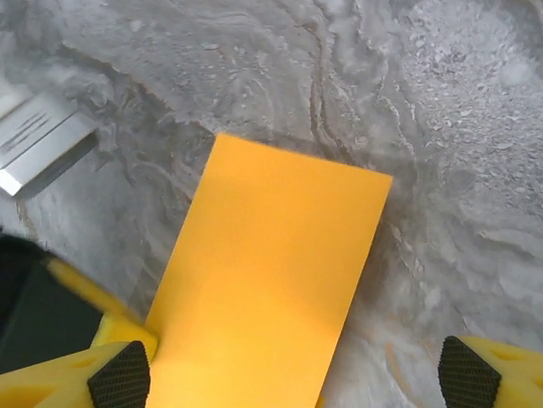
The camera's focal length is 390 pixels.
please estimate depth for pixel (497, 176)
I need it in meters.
0.161
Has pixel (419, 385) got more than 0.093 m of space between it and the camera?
yes
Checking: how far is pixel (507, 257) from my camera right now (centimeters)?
15.1
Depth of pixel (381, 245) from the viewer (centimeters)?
17.5
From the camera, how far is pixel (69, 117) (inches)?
6.4
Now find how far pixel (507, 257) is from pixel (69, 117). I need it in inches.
7.3
